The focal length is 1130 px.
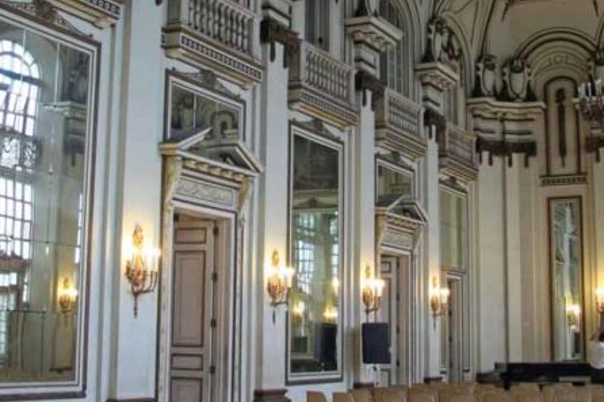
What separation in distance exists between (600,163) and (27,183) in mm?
16222

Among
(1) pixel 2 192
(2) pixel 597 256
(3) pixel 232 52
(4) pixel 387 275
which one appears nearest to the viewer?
(1) pixel 2 192

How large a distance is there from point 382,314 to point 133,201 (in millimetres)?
7907

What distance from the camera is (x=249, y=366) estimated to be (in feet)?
49.3

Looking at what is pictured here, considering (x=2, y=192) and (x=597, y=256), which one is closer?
(x=2, y=192)

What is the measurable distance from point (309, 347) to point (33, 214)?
20.3ft

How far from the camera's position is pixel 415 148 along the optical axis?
67.1 ft

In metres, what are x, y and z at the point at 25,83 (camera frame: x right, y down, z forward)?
(-2.82, -1.19, 11.33)

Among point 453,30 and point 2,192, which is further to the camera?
point 453,30

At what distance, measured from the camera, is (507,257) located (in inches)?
969

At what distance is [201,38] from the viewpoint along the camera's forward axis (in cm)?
1376

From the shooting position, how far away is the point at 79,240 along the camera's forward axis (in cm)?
1201

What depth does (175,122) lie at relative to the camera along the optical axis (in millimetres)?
13647

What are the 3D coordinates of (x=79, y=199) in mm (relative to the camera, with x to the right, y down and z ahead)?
(-2383, -14, 12023)

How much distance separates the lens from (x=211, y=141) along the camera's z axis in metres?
14.2

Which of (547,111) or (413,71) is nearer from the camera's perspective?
(413,71)

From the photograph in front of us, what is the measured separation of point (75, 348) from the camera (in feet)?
38.9

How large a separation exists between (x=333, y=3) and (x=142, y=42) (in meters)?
5.87

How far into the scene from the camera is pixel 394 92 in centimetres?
1985

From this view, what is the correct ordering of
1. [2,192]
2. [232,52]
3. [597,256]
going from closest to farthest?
[2,192], [232,52], [597,256]

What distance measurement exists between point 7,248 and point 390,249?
9.40 metres

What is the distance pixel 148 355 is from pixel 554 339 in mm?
13850

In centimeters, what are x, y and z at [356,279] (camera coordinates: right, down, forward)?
(84, 121, 1774)
